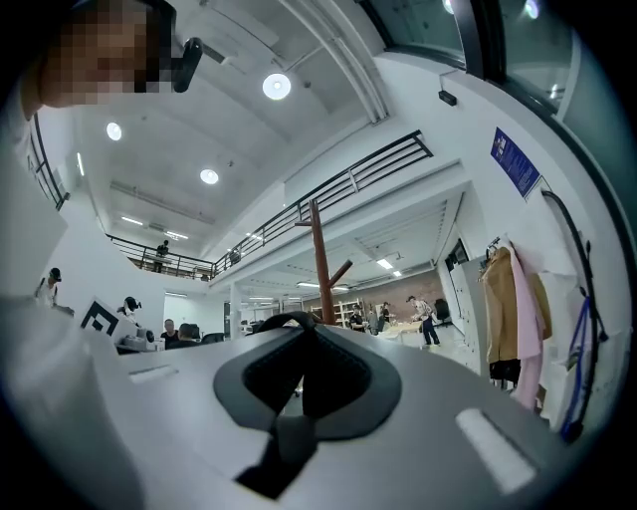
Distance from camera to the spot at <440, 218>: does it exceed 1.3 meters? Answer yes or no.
yes
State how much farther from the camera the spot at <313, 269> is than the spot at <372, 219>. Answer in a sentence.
Relative to the camera, the spot at <313, 269> is deeper than the spot at <372, 219> by 2.55 meters.
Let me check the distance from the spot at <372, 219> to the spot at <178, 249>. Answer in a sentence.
As the crow flies, the spot at <372, 219> to the spot at <178, 249> is 11.48 meters.
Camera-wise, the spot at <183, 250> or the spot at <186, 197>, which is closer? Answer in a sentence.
Of the spot at <186, 197> and the spot at <183, 250>, the one nearer the lens is the spot at <186, 197>.
